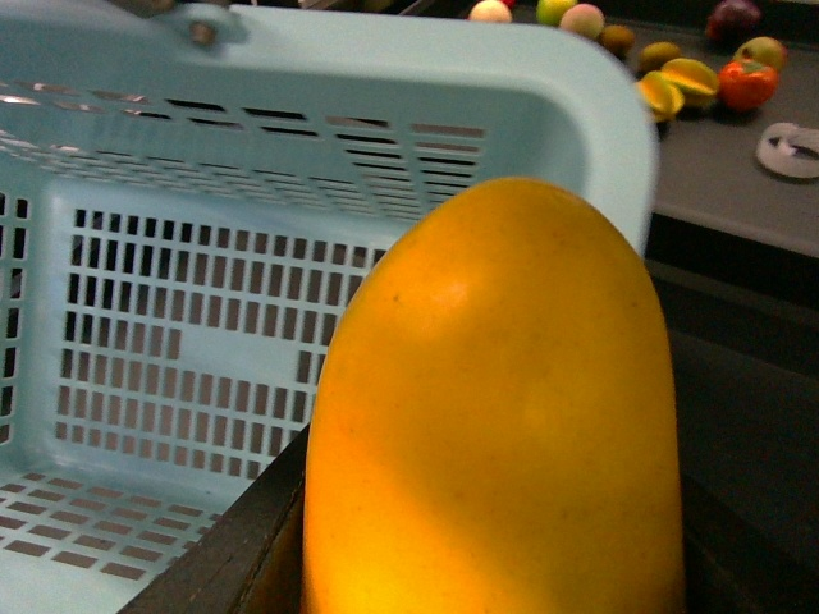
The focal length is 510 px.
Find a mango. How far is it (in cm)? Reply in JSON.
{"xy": [498, 409], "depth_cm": 6.1}
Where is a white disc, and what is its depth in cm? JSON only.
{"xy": [787, 147], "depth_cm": 73.6}
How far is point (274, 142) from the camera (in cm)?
20.7
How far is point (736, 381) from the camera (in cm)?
52.2
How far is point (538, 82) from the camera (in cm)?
13.8
